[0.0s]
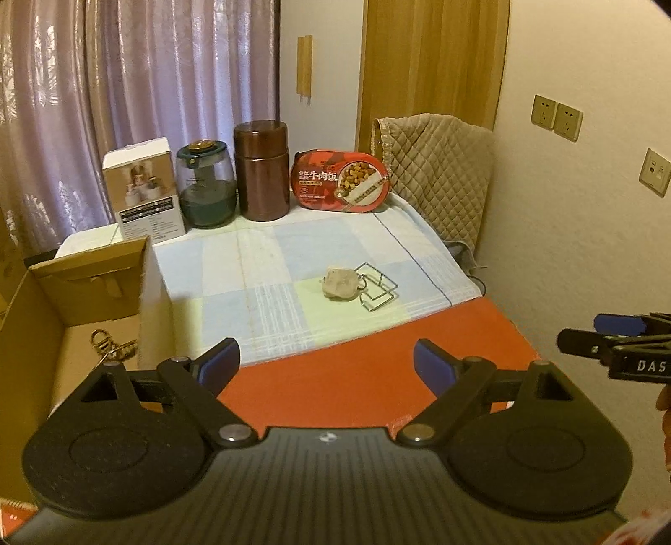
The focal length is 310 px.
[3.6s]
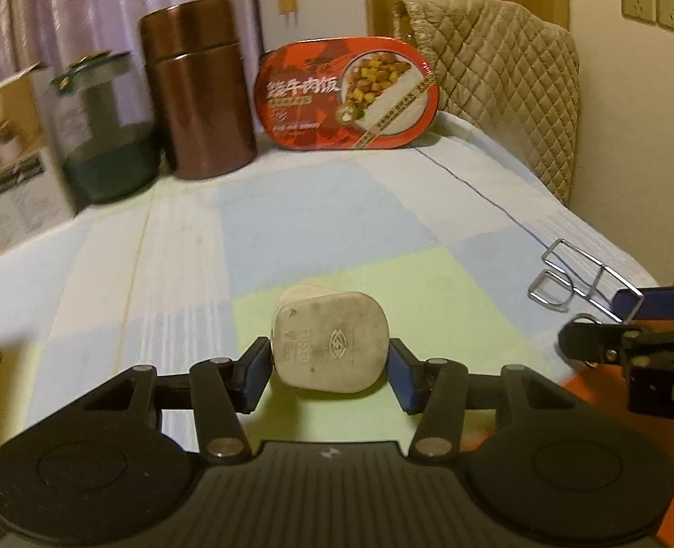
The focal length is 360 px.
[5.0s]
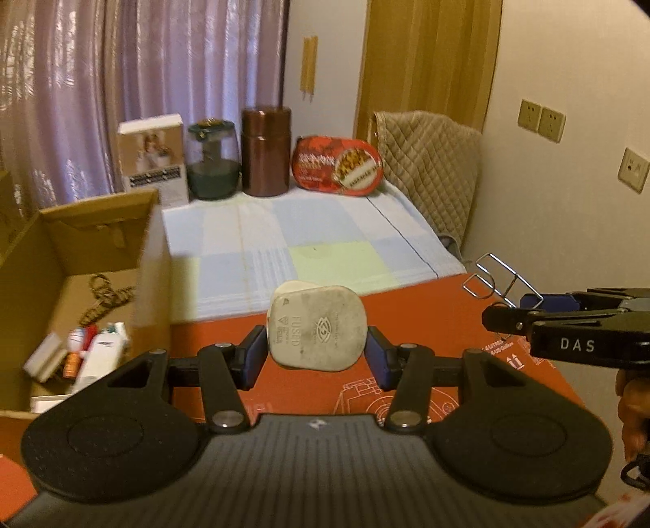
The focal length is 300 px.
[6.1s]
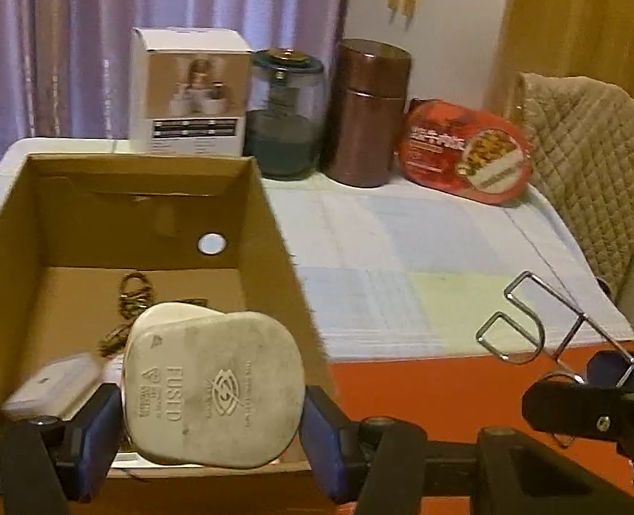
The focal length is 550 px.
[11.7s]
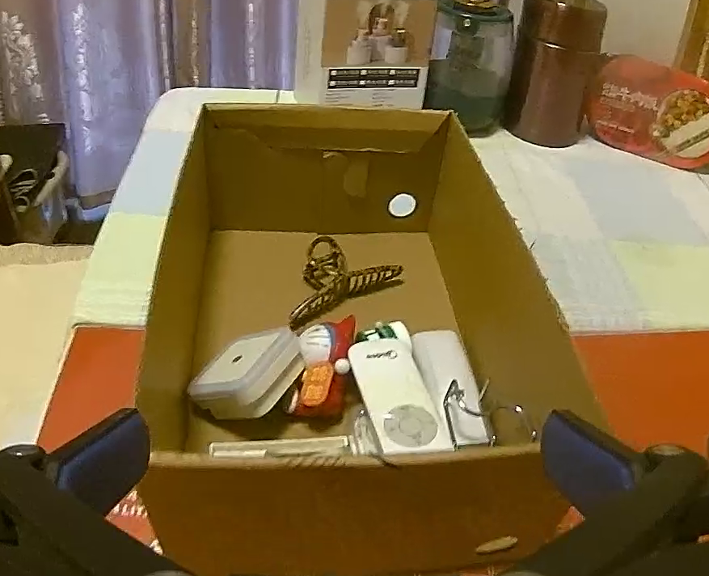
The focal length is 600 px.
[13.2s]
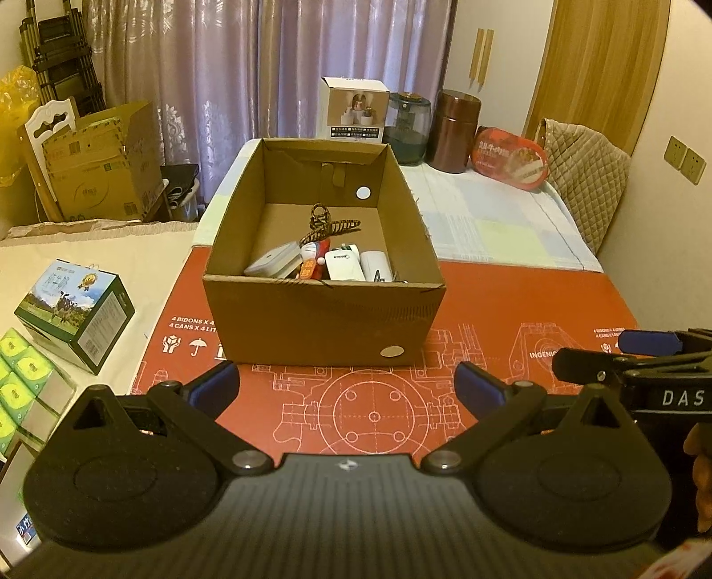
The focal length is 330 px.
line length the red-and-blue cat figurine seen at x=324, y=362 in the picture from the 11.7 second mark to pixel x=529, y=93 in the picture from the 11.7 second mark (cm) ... 50.2
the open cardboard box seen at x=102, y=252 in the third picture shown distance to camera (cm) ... 38.5
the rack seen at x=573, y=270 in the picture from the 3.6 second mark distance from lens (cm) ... 21.1
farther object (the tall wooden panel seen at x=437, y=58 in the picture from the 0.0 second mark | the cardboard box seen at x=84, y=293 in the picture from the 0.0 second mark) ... tall wooden panel
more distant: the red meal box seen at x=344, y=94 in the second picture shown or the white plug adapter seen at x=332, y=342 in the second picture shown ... red meal box
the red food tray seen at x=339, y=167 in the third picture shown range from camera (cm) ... 66.7
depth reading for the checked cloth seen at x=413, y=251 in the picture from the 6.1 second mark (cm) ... 66.9
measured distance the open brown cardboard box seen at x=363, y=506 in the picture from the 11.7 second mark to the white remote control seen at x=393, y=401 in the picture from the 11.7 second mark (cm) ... 11.4
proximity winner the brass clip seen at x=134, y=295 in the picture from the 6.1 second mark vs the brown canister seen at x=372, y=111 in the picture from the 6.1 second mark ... brass clip
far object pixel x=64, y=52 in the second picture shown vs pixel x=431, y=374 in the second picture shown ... pixel x=64, y=52 in the second picture shown
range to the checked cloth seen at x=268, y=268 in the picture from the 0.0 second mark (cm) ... 51.7
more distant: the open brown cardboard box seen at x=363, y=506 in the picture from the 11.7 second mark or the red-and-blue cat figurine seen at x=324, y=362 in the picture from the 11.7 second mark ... red-and-blue cat figurine
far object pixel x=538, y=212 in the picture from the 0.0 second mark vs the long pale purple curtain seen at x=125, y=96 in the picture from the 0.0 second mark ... long pale purple curtain seen at x=125, y=96 in the picture from the 0.0 second mark
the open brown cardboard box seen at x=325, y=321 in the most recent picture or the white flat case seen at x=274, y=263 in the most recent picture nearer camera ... open brown cardboard box
